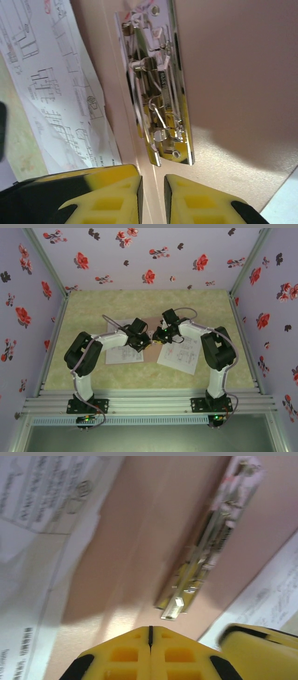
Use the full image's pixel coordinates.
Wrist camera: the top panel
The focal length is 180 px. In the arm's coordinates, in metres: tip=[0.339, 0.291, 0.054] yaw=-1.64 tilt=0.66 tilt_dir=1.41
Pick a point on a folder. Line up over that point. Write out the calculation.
Folder: pixel (233, 70)
Going straight down, the gripper lands at: (183, 154)
Gap right in the picture ≈ 0.022 m
Gap up in the picture ≈ 0.055 m
Picture right, in the arm's axes = (cos(yaw), sin(yaw)) = (cos(-1.64), sin(-1.64)) = (-0.069, -0.998)
Picture up, in the arm's axes = (-sin(yaw), cos(yaw)) = (0.998, -0.069)
Move = gap right * picture right + gap up * picture up = 0.022 * (-0.069, -0.998) + 0.055 * (0.998, -0.069) = (0.053, -0.026) m
Goal = tip + move = (0.339, 0.291) + (0.053, -0.026) = (0.392, 0.265) m
Length of the move = sqrt(0.053^2 + (-0.026)^2) = 0.059 m
Lined up already (within 0.02 m)? 0.059 >= 0.02, so no
